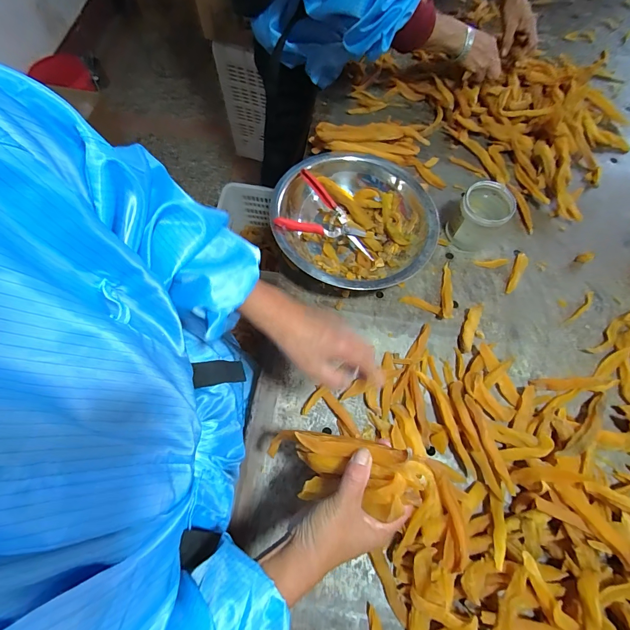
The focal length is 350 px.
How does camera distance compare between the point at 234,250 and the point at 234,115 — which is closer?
the point at 234,250

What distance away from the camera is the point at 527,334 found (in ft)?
1.92

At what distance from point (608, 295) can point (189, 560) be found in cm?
74.8

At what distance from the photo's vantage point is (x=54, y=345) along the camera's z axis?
16.7 centimetres

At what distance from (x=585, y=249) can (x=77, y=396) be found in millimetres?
803

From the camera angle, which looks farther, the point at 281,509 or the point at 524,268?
the point at 524,268

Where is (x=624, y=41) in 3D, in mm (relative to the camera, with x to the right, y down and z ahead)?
(792, -700, 882)

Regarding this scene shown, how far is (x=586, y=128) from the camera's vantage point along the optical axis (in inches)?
28.94

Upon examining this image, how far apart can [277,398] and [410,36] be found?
26.93 inches

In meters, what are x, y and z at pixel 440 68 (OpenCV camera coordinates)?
(0.279, -0.548, 0.768)

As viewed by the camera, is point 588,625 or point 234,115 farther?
point 234,115

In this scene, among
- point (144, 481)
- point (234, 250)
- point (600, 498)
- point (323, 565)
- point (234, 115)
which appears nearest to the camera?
point (144, 481)

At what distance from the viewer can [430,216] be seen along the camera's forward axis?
586 millimetres

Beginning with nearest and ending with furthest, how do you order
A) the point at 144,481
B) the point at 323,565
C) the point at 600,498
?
the point at 144,481, the point at 323,565, the point at 600,498

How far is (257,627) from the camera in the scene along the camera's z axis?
0.851ft

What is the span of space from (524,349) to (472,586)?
351 millimetres

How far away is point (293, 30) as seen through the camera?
2.227 feet

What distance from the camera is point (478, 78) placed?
0.71 meters

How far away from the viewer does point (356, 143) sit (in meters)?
0.64

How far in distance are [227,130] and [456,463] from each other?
5.579 ft

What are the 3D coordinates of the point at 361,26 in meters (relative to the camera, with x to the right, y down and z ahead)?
(0.074, -0.457, 0.547)

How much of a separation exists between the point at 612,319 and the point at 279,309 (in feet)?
1.96

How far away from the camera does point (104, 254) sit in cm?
20.7
